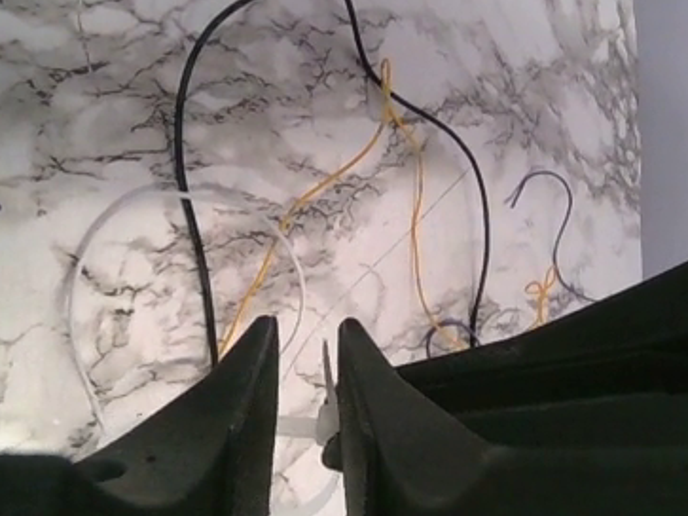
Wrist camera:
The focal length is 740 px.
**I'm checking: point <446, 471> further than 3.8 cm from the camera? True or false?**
True

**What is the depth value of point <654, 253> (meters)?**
Depth: 0.761 m.

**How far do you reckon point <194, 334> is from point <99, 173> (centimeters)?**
6.4 cm or so.

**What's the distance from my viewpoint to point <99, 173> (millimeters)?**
That's 221 mm.

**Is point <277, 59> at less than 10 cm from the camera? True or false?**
False

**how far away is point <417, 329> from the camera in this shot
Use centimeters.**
36.9 cm or so.

